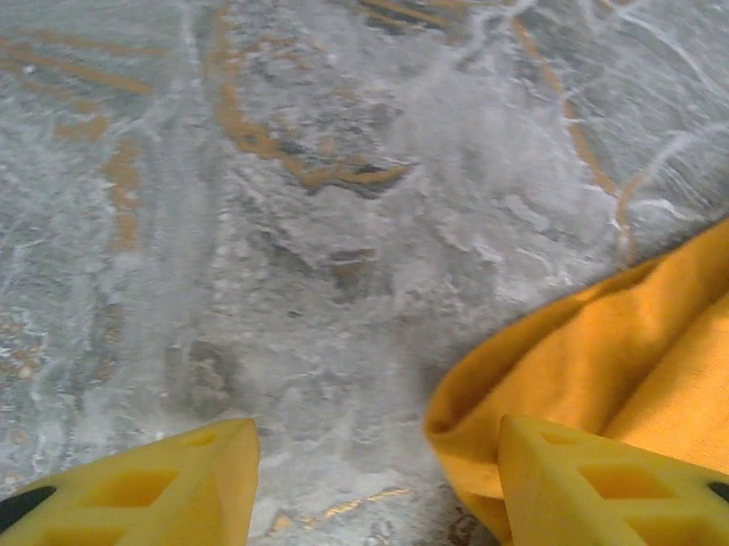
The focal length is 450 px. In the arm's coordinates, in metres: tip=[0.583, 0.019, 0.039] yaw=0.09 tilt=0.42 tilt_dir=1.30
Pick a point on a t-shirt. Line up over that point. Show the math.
T-shirt: at (638, 354)
Going straight down, the gripper lands at: (367, 417)
Error right in the image ≈ 0.065 m
Error up in the image ≈ 0.014 m
Image right, in the arm's axes = (cos(yaw), sin(yaw)) = (cos(0.09), sin(0.09)) = (0.996, 0.090)
Image up, in the arm's axes = (-sin(yaw), cos(yaw)) = (-0.090, 0.996)
Move = error right * image right + error up * image up = 0.065 * (0.996, 0.090) + 0.014 * (-0.090, 0.996) = (0.063, 0.020) m
Goal = tip + move = (0.583, 0.019) + (0.063, 0.020) = (0.646, 0.039) m
Length of the move = sqrt(0.063^2 + 0.020^2) = 0.066 m
Lined up before the move (within 0.02 m)? 0.066 >= 0.02, so no
